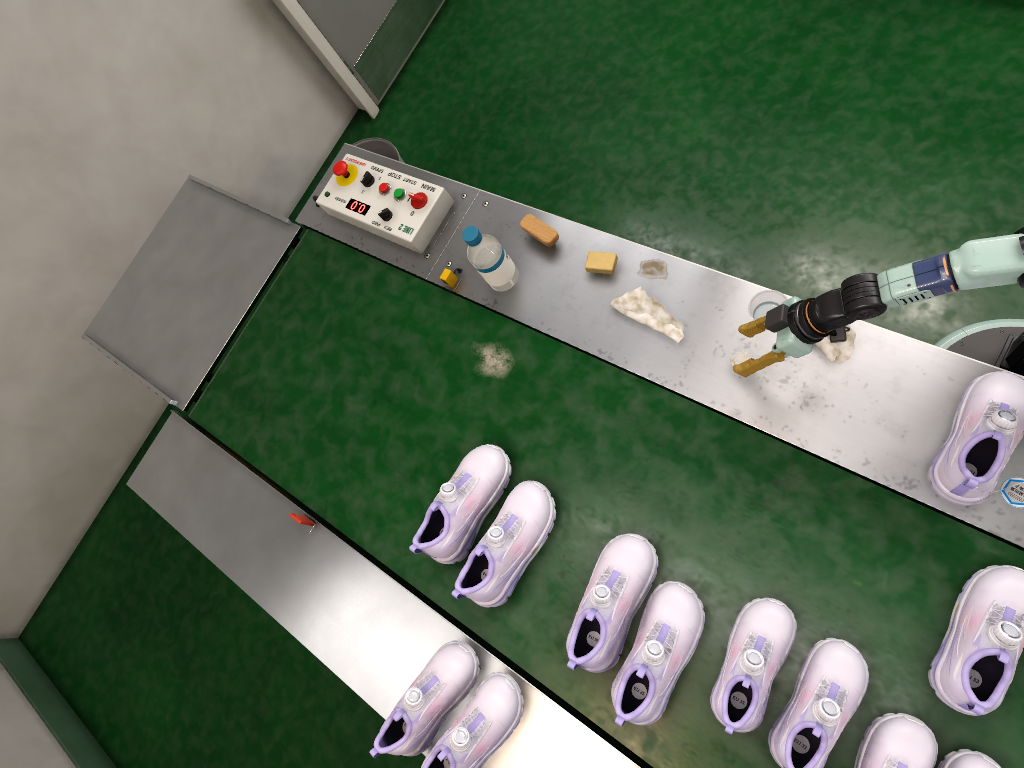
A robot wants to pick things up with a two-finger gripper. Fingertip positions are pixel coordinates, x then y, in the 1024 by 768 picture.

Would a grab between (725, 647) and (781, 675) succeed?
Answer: Yes

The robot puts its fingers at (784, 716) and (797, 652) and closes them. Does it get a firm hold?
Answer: No

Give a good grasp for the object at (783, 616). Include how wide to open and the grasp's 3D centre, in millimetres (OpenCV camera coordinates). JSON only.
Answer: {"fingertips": [[725, 648], [778, 681]], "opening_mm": 79, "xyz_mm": [349, 410, 924]}

